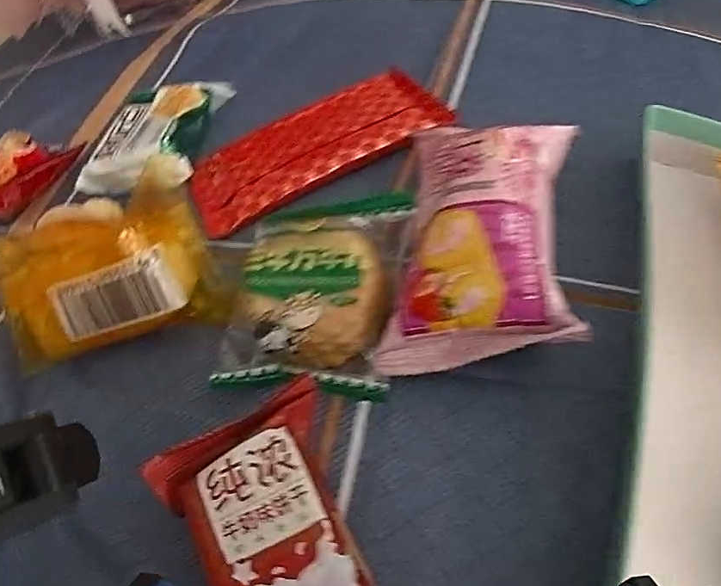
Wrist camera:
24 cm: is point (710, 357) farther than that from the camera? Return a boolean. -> false
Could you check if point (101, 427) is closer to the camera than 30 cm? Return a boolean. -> true
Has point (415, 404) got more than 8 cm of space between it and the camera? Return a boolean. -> true
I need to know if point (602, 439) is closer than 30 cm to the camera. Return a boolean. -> true
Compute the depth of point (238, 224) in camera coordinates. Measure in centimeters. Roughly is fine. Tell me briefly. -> Approximately 23 cm.
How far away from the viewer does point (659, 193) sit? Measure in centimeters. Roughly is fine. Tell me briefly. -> Estimated at 20 cm.
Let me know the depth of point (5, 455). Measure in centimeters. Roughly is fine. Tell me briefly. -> That's 8 cm.
